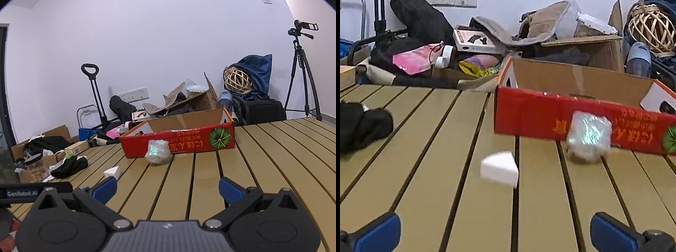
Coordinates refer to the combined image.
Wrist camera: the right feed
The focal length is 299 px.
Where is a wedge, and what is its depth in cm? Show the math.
Location: (499, 172)
Edges: (481, 161), (518, 171)
Apparent size = sqrt((518 - 481)^2 + (171 - 161)^2) = 38 px
Actual size ≈ 4.4 cm
Depth = focal length * actual size / apparent size = 299 * 4.4 / 38 = 34.6 cm
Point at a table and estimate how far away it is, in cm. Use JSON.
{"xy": [459, 194], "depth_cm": 32.1}
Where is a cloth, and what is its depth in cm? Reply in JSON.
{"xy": [347, 130], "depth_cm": 35.4}
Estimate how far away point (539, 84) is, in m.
0.633
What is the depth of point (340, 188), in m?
0.295
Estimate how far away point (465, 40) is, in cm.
77.8
